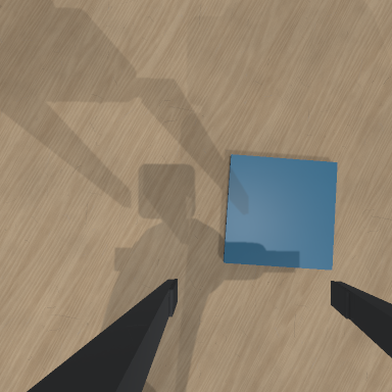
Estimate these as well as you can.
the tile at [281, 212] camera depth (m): 0.219
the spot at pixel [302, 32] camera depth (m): 0.234
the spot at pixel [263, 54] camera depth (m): 0.234
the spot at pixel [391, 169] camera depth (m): 0.224
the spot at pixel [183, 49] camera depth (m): 0.238
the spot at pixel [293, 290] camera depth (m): 0.223
